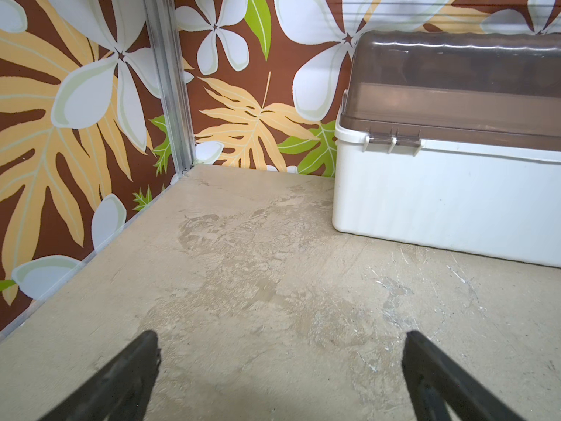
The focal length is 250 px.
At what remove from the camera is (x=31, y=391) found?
18.9 cm

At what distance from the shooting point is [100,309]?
0.804 feet

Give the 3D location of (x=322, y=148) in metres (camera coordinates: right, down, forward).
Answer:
(0.086, -0.119, 0.506)

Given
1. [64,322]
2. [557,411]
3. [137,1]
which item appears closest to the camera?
[557,411]

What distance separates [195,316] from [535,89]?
36.6 cm

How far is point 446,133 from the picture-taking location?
9.60 inches

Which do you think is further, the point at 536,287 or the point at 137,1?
the point at 137,1

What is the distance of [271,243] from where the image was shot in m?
0.328

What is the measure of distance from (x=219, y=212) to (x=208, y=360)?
0.209 metres

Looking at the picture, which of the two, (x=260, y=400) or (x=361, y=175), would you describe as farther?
(x=361, y=175)

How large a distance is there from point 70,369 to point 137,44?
431mm

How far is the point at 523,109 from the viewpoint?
226mm

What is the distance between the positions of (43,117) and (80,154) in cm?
5.8

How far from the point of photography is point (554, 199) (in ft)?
0.822

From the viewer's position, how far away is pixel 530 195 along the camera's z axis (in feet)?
0.833

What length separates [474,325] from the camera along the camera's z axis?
0.786 ft

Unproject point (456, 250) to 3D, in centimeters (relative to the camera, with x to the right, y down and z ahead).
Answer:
(22.2, 4.6, 31.3)
